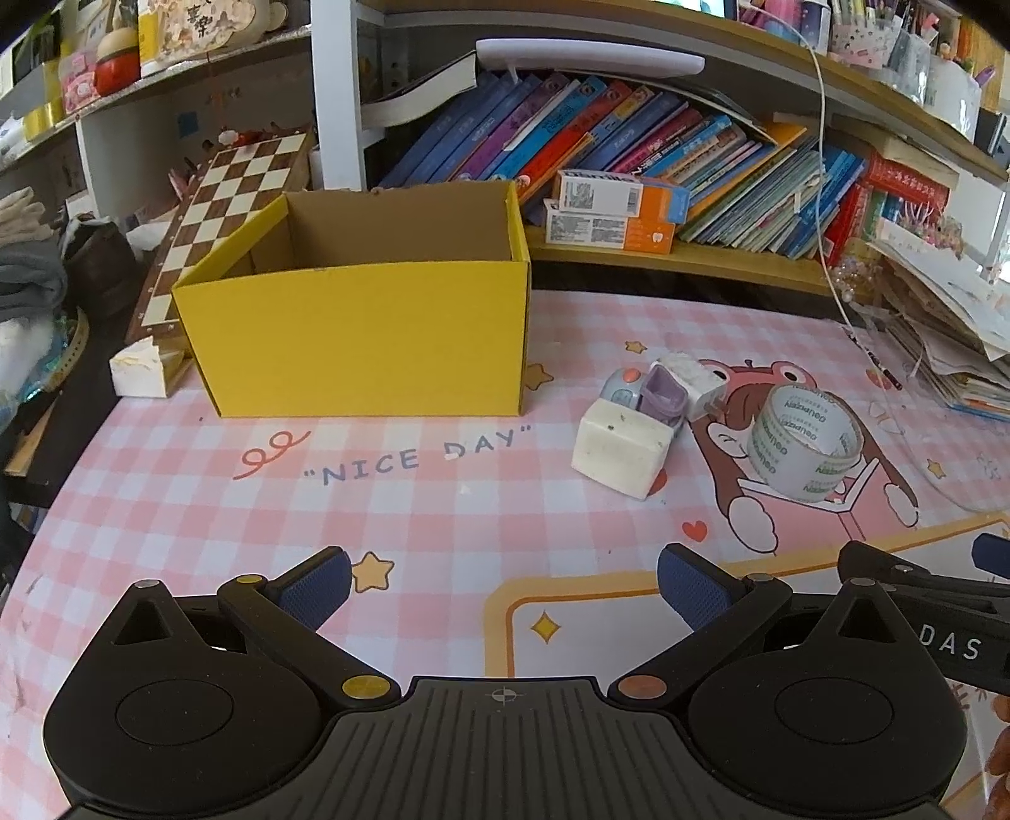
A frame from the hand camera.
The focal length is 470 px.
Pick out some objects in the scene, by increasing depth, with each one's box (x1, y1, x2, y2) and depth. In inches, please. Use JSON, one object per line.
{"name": "clear tape roll", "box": [747, 385, 864, 502], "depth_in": 10.5}
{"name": "white cube", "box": [571, 398, 675, 500], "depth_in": 10.6}
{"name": "yellow cardboard box", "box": [173, 182, 530, 417], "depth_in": 10.6}
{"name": "purple plastic object", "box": [638, 366, 687, 426], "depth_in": 12.5}
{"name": "white cube", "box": [656, 352, 727, 422], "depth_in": 12.9}
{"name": "book", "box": [360, 52, 477, 130], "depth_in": 15.1}
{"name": "book", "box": [492, 76, 607, 180], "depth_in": 16.1}
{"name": "book", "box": [566, 85, 655, 167], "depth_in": 16.2}
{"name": "book", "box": [578, 92, 686, 170], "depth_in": 16.4}
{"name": "book", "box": [429, 74, 540, 182], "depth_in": 16.5}
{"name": "book", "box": [607, 107, 703, 173], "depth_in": 17.2}
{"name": "book", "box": [377, 74, 494, 189], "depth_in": 17.4}
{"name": "book", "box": [420, 73, 523, 183], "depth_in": 17.4}
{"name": "orange and white box", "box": [553, 169, 690, 225], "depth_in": 17.4}
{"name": "book", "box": [404, 72, 501, 187], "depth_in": 17.6}
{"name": "book", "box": [453, 73, 569, 179], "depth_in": 18.1}
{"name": "orange and white box", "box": [544, 199, 675, 254], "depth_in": 18.6}
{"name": "book", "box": [516, 81, 632, 203], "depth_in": 18.8}

